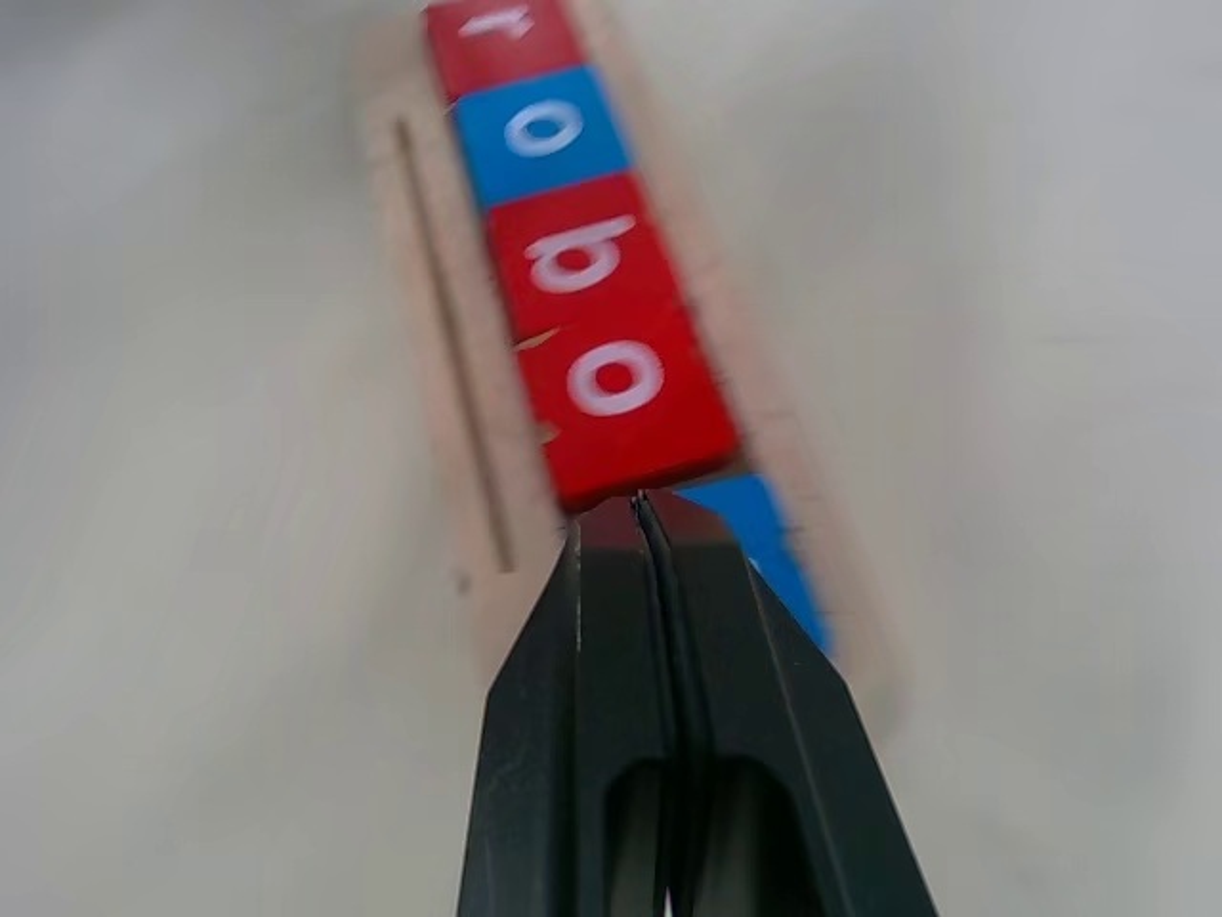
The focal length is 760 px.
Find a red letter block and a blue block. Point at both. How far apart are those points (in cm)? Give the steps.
Red letter block: at (579, 253), depth ≈ 13.1 cm
Blue block: at (537, 134), depth ≈ 14.5 cm
Gap across the image ≈ 2.8 cm
Depth gap = 14.5 - 13.1 = 1.4 cm
Distance = √(gap across the image² + depth gap²) = √(2.8² + 1.4²) = 3.1 cm
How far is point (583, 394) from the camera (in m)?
0.118
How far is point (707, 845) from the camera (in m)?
0.061
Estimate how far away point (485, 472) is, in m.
0.121
